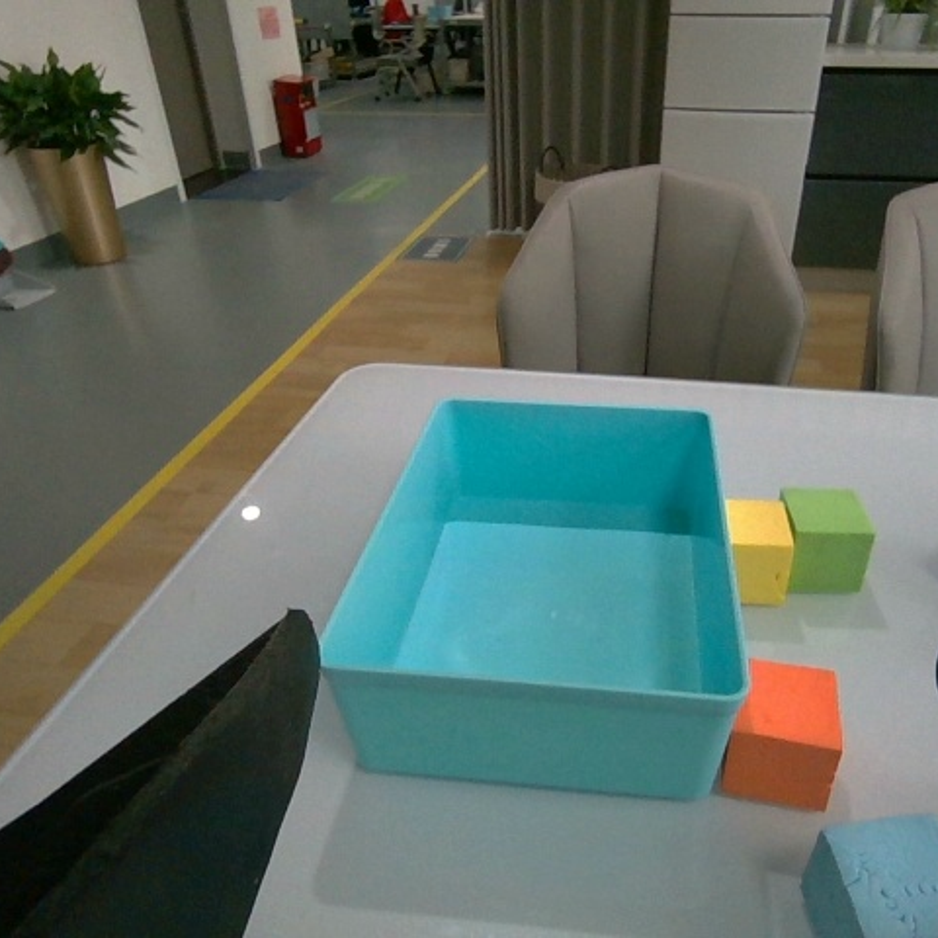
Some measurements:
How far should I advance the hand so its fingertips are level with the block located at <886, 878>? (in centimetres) 14.3cm.
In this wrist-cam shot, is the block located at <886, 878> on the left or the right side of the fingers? Right.
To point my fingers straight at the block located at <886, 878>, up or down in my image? Down.
